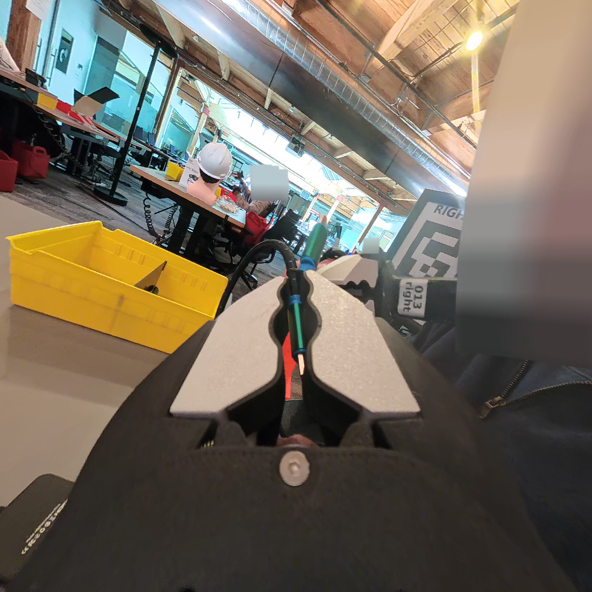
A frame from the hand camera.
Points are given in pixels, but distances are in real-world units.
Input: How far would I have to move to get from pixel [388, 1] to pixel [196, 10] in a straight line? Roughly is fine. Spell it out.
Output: two hundred thirty-three centimetres
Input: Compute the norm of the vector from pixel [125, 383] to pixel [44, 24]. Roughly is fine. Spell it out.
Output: six hundred eighty-six centimetres
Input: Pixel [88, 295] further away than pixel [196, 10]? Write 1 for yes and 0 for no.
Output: 0
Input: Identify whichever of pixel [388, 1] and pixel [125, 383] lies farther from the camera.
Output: pixel [388, 1]
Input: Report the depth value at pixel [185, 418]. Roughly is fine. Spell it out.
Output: six centimetres
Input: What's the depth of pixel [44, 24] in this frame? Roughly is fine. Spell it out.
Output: three hundred ninety-six centimetres
